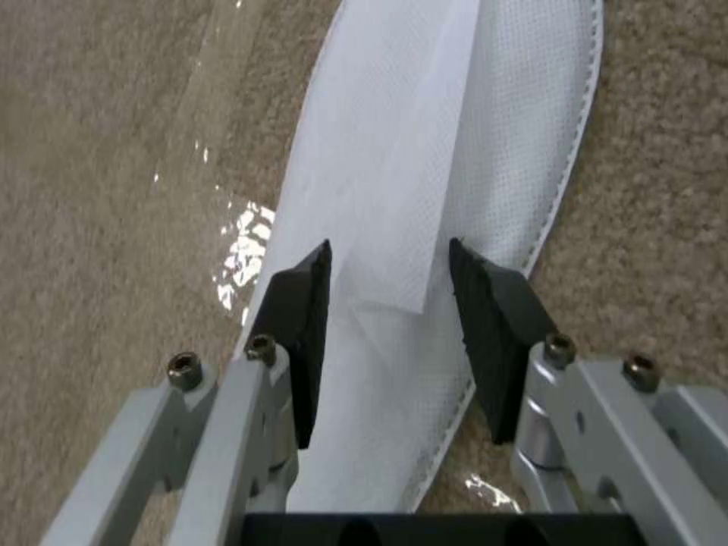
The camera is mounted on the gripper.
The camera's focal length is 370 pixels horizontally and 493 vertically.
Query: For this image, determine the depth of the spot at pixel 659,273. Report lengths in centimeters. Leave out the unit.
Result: 11.1
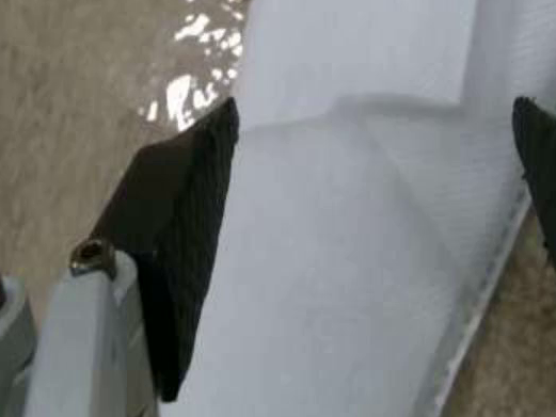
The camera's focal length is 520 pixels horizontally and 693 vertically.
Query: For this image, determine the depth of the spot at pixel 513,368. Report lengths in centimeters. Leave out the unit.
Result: 13.3
